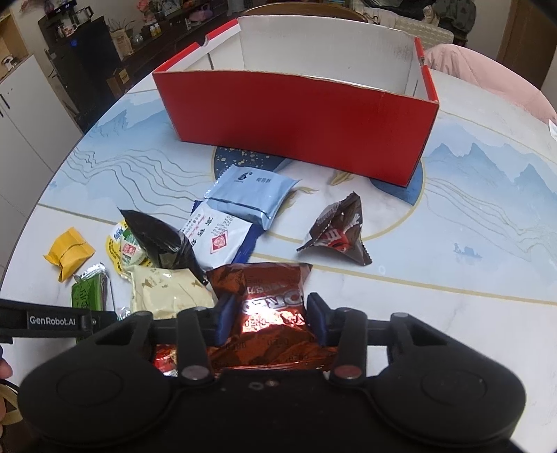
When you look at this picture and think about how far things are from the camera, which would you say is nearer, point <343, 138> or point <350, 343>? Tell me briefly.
Point <350, 343> sits closer.
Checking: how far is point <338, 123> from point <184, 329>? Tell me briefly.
Estimated: 197mm.
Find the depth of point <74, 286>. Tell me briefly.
Maybe 199mm.
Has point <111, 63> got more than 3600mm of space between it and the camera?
no
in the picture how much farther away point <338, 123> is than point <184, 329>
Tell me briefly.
Around 125mm, I think.
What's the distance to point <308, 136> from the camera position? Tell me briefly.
Looks like 230mm.
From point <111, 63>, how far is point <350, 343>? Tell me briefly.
Just about 2604mm.
